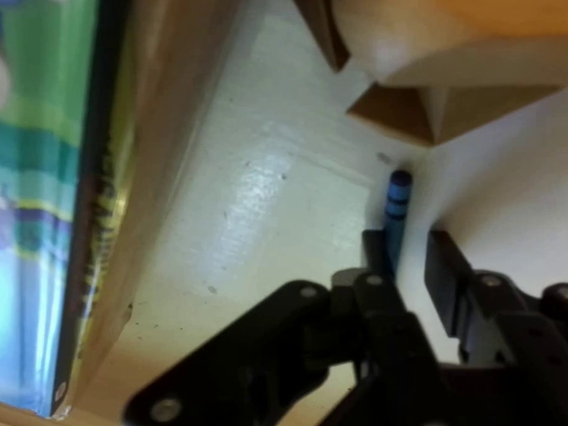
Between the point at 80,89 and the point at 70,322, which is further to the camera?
the point at 70,322

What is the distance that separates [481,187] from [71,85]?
122mm

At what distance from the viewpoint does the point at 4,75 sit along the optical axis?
82 mm

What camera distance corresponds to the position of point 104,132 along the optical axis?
0.093m

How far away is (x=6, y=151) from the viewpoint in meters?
0.093

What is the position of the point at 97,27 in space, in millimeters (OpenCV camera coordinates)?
(-29, -29, 74)

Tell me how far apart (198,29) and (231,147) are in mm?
72

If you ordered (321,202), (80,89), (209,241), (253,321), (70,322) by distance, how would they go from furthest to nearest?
(209,241) > (321,202) > (70,322) > (253,321) > (80,89)

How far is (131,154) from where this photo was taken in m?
0.100

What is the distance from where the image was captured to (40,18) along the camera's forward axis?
7.3cm

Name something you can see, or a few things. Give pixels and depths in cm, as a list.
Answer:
- blue crayon (397, 202): 15.4 cm

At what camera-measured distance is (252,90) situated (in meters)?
0.144

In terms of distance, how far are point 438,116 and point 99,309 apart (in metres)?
0.114

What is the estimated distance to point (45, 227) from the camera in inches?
4.15

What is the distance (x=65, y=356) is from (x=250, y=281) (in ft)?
0.253

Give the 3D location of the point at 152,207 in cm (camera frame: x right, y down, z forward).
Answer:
(-3.6, -0.2, 12.9)

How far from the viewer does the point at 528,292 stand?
172mm

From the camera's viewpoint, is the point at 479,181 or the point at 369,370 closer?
the point at 369,370
